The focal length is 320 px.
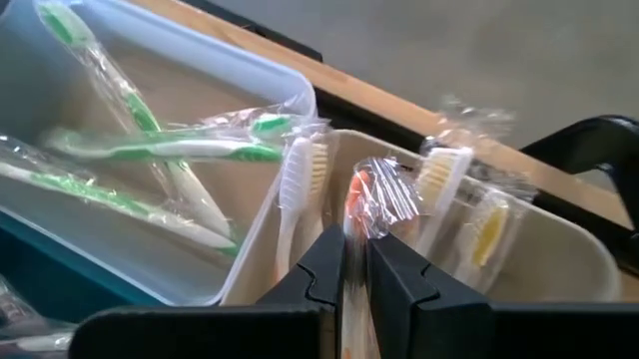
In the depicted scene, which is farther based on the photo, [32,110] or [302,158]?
[32,110]

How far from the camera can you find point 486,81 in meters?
1.110

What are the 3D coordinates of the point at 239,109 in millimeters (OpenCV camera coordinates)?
(-57, -46, 212)

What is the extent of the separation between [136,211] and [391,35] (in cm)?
118.0

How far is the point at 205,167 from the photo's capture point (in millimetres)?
201

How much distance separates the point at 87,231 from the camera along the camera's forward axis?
0.545ft

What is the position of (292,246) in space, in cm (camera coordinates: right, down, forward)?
(-1.3, 2.7, 13.0)

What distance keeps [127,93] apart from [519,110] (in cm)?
119.4

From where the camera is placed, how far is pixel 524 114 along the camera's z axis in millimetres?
1080

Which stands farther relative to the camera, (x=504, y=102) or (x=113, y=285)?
(x=504, y=102)

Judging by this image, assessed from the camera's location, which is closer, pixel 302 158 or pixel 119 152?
pixel 302 158

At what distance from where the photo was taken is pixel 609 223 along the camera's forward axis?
0.183 m

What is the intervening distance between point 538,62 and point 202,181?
128.4 centimetres

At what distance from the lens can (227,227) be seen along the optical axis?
199mm

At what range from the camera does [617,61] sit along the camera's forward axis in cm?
108.8

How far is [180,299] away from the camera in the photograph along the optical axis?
14.9 centimetres
